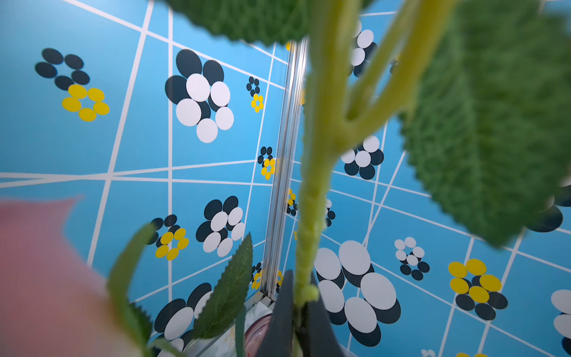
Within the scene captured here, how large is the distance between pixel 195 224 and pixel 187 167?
0.115 metres

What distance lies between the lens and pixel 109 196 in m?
0.269

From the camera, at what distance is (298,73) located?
0.507 metres

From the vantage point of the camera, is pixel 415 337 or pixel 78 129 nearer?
pixel 78 129

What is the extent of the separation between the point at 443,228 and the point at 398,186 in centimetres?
10.7

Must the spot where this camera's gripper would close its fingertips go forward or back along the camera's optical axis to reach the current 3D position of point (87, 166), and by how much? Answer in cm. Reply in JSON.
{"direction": "forward", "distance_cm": 14.8}

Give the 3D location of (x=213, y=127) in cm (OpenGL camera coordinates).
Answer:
(-15.2, 7.1, -37.3)

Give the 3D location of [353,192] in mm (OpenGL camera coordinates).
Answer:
(139, -54, -478)

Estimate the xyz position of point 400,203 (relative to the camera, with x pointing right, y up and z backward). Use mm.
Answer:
(224, -70, -425)

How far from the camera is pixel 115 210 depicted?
27.8 centimetres

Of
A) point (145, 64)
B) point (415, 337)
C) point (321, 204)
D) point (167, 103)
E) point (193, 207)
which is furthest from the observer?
point (415, 337)

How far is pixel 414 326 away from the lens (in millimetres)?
423

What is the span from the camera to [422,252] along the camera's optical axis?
0.408 meters

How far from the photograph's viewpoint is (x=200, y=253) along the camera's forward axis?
0.419m

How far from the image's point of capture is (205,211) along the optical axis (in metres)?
0.402

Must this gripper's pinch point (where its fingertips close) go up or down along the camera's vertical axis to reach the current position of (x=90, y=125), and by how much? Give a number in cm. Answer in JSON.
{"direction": "up", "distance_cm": 9.8}

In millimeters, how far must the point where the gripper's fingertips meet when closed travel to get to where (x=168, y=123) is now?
309

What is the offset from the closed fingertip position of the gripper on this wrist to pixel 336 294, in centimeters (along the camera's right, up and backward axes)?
(10.7, -25.6, -42.2)

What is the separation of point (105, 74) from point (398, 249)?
0.559m

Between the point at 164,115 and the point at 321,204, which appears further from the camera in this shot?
the point at 164,115

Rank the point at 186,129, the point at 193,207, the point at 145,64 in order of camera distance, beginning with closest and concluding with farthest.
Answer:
the point at 145,64
the point at 186,129
the point at 193,207

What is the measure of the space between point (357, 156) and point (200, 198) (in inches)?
13.72

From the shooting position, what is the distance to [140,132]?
280 mm

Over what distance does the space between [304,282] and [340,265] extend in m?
0.489

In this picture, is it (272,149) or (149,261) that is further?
(272,149)

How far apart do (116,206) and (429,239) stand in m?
0.540

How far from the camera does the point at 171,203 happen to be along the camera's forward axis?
0.342 m
